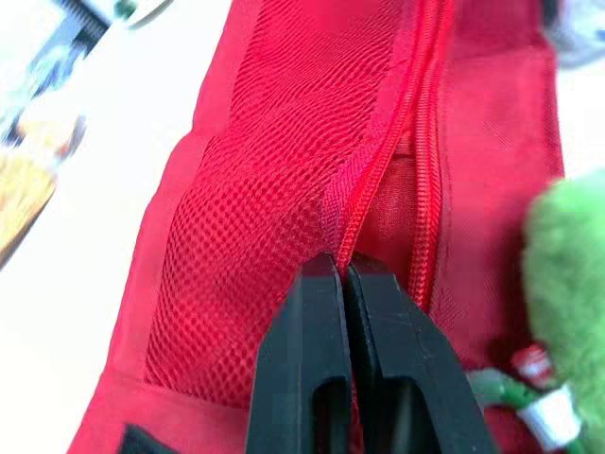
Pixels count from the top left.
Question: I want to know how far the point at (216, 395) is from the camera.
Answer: 11.8 centimeters

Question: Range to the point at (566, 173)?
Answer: 11.7 centimeters

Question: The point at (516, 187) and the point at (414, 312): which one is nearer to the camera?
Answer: the point at (414, 312)

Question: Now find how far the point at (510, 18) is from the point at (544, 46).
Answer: 1.6 centimeters

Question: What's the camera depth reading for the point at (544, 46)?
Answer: 13.5 centimeters

